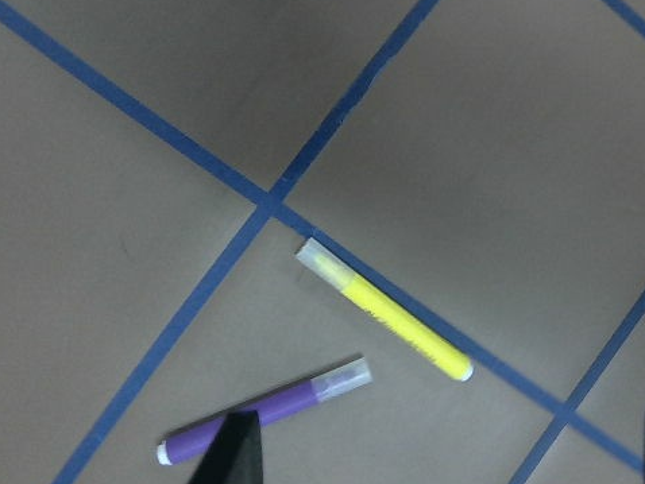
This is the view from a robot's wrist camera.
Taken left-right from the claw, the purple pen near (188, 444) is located 12.9 cm left.
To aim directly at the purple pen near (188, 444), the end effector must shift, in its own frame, down.
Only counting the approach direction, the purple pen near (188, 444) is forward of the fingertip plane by 17.4 cm.
